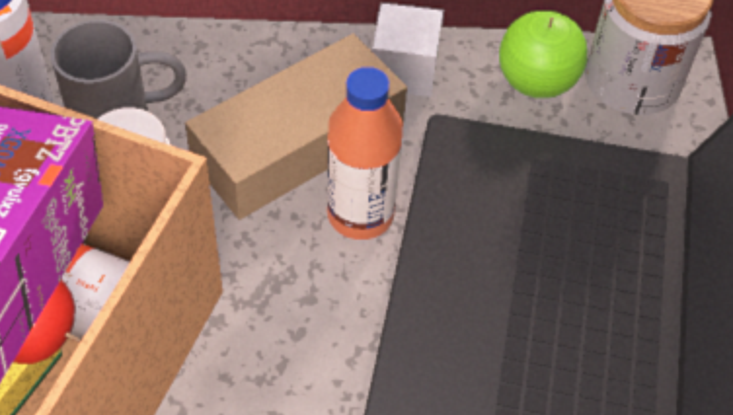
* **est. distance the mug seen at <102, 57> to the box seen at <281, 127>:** 17.5 cm.
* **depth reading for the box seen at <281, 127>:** 91.1 cm.
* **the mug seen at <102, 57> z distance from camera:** 96.3 cm.
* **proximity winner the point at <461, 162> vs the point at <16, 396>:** The point at <16, 396>.
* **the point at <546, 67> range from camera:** 95.4 cm.
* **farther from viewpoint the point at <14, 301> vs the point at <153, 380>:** The point at <153, 380>.
